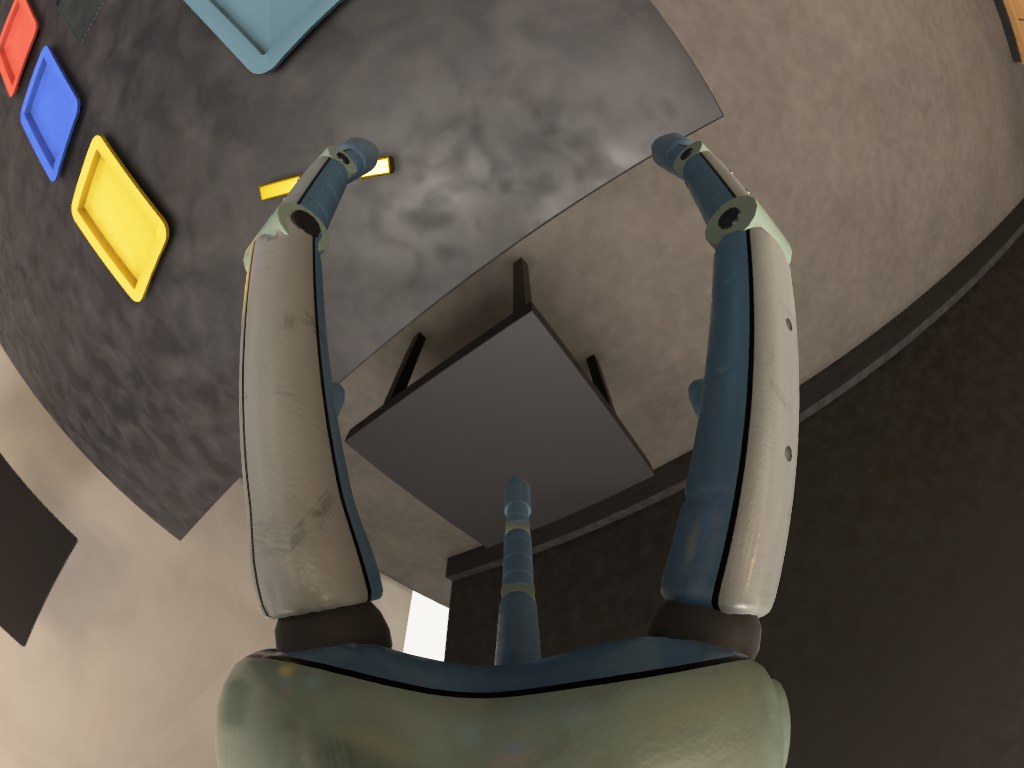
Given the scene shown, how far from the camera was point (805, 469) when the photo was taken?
1.077m

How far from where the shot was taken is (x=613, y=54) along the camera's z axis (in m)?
0.173

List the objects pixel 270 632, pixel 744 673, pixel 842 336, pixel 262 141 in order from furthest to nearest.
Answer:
pixel 270 632 > pixel 842 336 > pixel 262 141 > pixel 744 673

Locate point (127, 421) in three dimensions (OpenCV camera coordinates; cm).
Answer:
(-53.3, 5.2, 35.1)

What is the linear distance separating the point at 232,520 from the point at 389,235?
1.870 metres

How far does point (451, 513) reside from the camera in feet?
2.918

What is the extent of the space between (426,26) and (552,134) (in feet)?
0.357

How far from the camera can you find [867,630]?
59.2 cm

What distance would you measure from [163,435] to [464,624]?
1599 mm

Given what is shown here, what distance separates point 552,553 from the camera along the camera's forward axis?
1.576 meters

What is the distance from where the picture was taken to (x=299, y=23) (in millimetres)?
142

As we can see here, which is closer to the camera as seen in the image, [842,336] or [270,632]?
[842,336]

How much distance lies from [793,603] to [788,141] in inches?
53.36

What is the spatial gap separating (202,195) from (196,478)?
1.279ft

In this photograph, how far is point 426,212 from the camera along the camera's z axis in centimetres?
23.5

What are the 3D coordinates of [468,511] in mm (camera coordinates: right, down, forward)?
(-103, 301, 883)

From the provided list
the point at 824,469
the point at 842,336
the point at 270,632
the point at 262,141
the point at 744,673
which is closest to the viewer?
the point at 744,673

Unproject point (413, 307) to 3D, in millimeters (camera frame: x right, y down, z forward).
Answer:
(-72, -56, 274)

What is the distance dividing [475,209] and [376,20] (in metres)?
0.150

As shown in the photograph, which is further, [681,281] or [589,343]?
[589,343]

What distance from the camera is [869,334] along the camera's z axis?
111.0 cm

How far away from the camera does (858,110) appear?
656 mm
